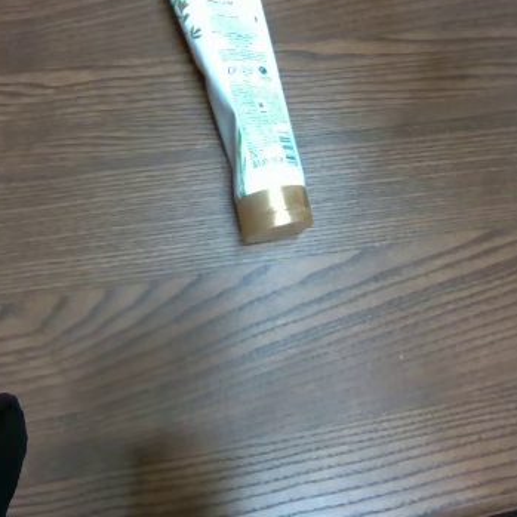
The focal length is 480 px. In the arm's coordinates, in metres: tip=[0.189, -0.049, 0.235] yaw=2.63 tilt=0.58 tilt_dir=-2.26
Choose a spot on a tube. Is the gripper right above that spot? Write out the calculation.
Tube: at (218, 8)
Going straight down, the gripper lands at: (225, 339)
Offset right in the picture ≈ -0.010 m
Offset up in the picture ≈ 0.227 m
Picture right, in the arm's axes = (cos(yaw), sin(yaw)) = (cos(2.63), sin(2.63)) = (-0.872, 0.490)
Picture up, in the arm's axes = (-sin(yaw), cos(yaw)) = (-0.490, -0.872)
Move = offset right * picture right + offset up * picture up = -0.010 * (-0.872, 0.490) + 0.227 * (-0.490, -0.872) = (-0.103, -0.203) m
New position = tip + move = (0.189, -0.049) + (-0.103, -0.203) = (0.086, -0.252) m
Length of the move = sqrt((-0.103)^2 + (-0.203)^2) = 0.228 m
Lined up (within 0.02 m)? 0.228 >= 0.02, so no
